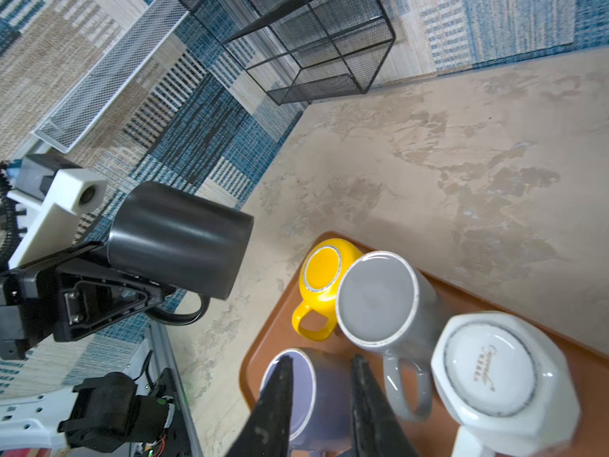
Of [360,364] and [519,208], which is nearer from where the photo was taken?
[360,364]

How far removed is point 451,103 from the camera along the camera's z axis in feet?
1.329

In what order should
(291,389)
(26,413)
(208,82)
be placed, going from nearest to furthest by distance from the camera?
(291,389)
(26,413)
(208,82)

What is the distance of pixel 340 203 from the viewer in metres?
0.469

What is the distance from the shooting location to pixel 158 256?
0.221 meters

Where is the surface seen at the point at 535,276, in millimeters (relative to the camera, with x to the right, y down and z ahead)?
(222, 43, 232)

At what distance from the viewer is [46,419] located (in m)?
0.375

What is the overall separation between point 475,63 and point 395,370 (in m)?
0.495

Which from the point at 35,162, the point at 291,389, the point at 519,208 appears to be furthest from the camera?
the point at 519,208

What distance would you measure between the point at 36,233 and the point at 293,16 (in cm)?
62.1

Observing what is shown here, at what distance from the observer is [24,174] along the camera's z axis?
0.708 feet

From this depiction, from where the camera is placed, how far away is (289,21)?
609 millimetres

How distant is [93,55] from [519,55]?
0.799 metres

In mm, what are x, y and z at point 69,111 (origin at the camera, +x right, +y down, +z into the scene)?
(-462, -218, 538)

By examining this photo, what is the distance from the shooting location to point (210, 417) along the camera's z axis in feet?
1.410

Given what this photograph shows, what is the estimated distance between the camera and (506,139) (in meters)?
0.315

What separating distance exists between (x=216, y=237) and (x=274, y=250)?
0.308 meters

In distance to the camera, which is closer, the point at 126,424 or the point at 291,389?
the point at 291,389

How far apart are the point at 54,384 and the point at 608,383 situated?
99.0 cm

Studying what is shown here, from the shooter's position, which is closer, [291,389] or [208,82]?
[291,389]

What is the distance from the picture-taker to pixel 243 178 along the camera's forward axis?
796 millimetres

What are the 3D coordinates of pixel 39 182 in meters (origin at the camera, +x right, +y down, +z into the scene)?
(-0.209, -0.034, 0.218)

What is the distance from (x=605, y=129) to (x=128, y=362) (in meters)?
1.003
